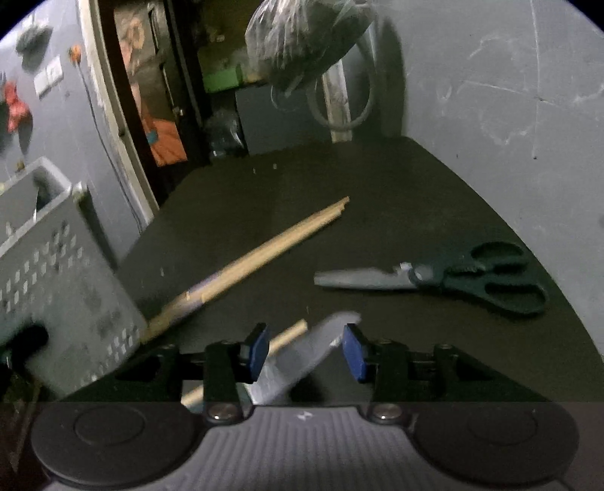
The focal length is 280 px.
**Depth reading at the dark table seen at (x=378, y=208)? Answer in millimetres. It may not be in the frame, in which case answer "can't see it".**
308mm

**Quick one: depth of pixel (x=167, y=51)? Answer in millimetres.**
1086mm

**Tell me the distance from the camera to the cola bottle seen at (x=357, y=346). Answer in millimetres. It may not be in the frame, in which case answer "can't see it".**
can't see it

